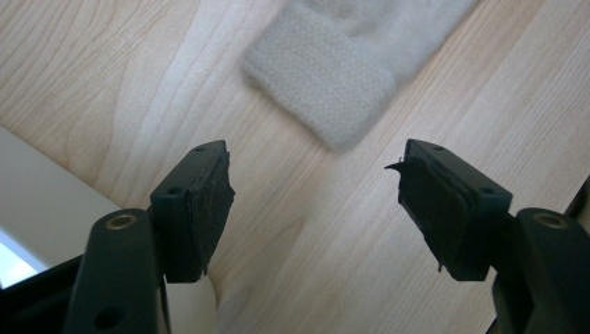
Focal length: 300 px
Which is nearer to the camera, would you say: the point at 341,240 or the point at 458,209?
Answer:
The point at 458,209
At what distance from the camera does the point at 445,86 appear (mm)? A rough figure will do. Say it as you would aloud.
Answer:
One hundred seventy-nine millimetres
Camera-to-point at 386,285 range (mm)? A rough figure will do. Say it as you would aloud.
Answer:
One hundred seventy-two millimetres
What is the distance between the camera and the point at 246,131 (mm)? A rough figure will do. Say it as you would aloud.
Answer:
One hundred seventy-three millimetres
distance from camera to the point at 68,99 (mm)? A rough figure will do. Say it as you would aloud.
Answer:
One hundred sixty-nine millimetres
